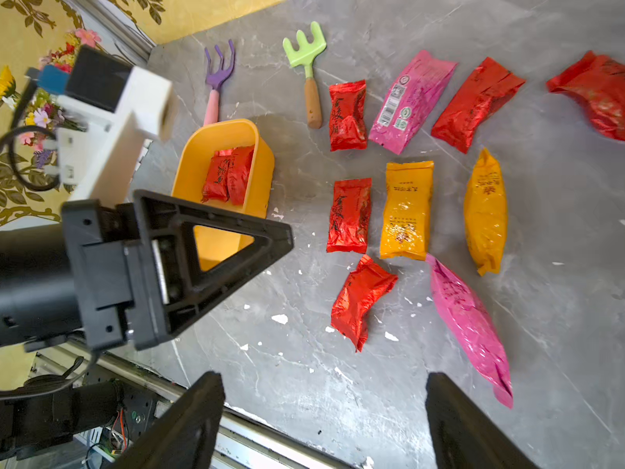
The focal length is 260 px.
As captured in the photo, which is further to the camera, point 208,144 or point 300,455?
point 208,144

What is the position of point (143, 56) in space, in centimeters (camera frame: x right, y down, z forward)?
(-46.5, -45.6, 73.5)

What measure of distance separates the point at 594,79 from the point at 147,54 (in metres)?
0.937

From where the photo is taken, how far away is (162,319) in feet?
0.410

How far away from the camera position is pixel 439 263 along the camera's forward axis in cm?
26.3

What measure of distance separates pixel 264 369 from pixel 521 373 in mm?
300

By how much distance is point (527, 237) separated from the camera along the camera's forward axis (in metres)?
0.281

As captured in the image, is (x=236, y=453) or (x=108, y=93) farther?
(x=236, y=453)

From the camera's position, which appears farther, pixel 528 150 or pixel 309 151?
pixel 309 151

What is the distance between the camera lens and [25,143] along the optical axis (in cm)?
54.2

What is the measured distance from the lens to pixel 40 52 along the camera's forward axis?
0.583 metres

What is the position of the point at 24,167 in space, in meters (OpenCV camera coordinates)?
(-0.600, -0.130, 0.560)

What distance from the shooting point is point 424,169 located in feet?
0.996

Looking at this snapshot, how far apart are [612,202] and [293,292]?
0.366 metres

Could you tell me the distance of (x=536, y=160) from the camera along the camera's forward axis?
29.4cm

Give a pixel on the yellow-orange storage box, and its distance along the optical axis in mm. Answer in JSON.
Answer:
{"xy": [196, 162], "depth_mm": 488}

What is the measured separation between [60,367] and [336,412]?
0.583 m

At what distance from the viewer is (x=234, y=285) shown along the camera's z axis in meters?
0.152
